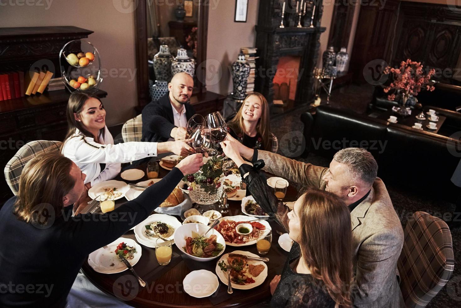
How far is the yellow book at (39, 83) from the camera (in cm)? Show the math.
Edges: (43, 72), (33, 94)
Physical span ≈ 22.1 cm
Span in pixels = sqrt((43 - 33)^2 + (94 - 72)^2) = 24 px
Focal length ≈ 340 px
Distance = focal length * physical span / span in pixels = 340 * 22.1 / 24 = 313.1 cm
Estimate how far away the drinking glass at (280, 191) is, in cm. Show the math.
Edges: (283, 179), (279, 199)
Physical span ≈ 12.6 cm
Span in pixels = sqrt((283 - 279)^2 + (199 - 179)^2) = 20 px
Distance = focal length * physical span / span in pixels = 340 * 12.6 / 20 = 214.2 cm
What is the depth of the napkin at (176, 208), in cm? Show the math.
Edges: (155, 212), (188, 196)
Physical span ≈ 19.9 cm
Span in pixels = sqrt((188 - 155)^2 + (212 - 196)^2) = 37 px
Distance = focal length * physical span / span in pixels = 340 * 19.9 / 37 = 182.9 cm
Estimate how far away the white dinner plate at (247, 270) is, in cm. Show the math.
Edges: (215, 269), (267, 269)
Physical span ≈ 22.5 cm
Span in pixels = 267 - 215 = 52 px
Distance = focal length * physical span / span in pixels = 340 * 22.5 / 52 = 147.1 cm
